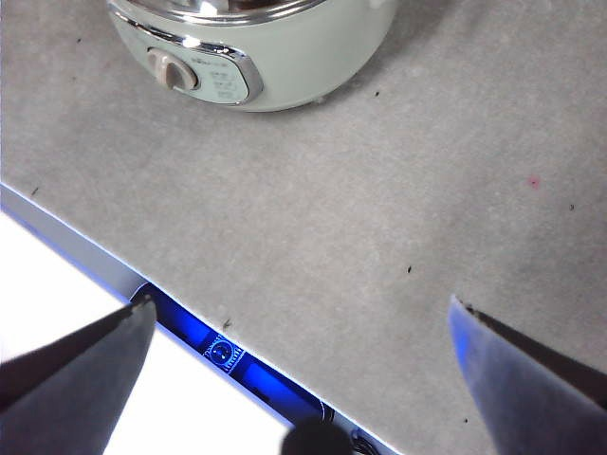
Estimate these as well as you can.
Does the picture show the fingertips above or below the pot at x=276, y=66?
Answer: Below
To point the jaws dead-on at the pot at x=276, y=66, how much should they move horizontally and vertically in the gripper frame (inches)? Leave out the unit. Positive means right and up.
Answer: [-1.0, 2.7]
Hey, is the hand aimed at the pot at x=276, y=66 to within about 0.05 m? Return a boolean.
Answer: False
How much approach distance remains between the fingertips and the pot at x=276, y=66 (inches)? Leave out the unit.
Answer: 9.2
